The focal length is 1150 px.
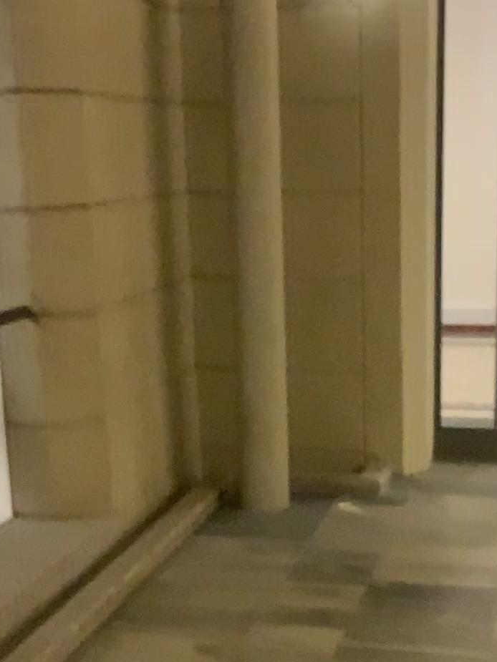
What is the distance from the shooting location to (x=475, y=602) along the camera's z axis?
374 cm

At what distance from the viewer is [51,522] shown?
4.44 m

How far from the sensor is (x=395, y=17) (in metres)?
5.00

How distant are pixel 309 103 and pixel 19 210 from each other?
1450 millimetres

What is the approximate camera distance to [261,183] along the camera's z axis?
4.63 m

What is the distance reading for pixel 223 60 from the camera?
463 centimetres

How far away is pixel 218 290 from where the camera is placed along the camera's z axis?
15.8 feet

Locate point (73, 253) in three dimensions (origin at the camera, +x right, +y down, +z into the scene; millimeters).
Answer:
(-646, -283, 4353)

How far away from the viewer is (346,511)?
474 cm

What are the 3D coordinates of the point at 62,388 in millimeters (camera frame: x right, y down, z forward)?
(-701, 217, 4402)

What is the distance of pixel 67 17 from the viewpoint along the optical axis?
13.9ft

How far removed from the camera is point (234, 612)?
12.3ft

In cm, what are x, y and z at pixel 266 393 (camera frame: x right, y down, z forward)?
(7, 26, 473)
